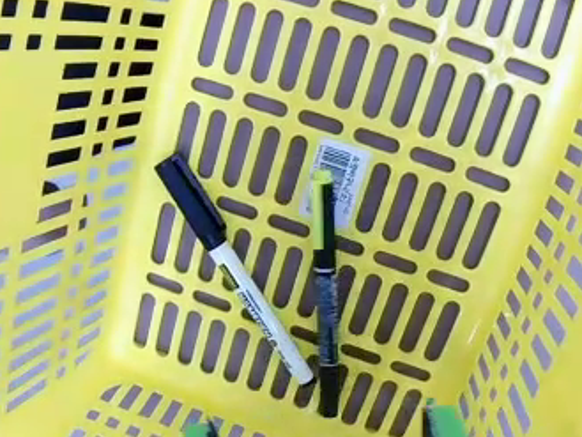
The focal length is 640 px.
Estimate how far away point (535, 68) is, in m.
0.268
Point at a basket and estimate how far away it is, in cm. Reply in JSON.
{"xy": [565, 38], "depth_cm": 26.1}
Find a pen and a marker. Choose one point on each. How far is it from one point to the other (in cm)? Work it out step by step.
Pen: pixel (322, 183), depth ≈ 29.3 cm
Marker: pixel (176, 177), depth ≈ 30.3 cm
Difference in the image plane ≈ 7.0 cm
Depth difference = 30.3 − 29.3 = 1.0 cm
Distance = √(difference in the image plane² + depth difference²) = √(7.0² + 1.0²) = 7.1 cm
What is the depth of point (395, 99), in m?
0.286
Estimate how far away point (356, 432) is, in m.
0.346
